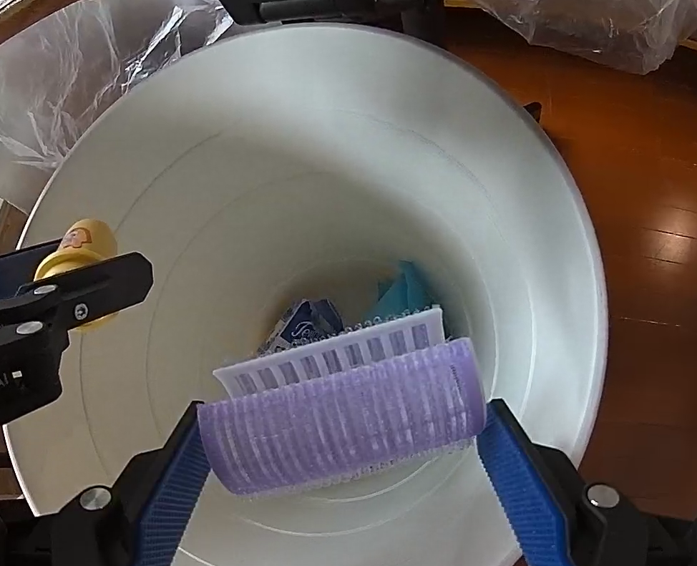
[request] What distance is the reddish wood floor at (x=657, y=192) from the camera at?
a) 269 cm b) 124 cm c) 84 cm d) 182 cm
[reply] c
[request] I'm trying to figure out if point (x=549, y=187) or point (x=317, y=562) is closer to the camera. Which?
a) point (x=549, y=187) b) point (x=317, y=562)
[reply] a
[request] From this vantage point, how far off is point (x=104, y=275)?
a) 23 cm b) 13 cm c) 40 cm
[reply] b
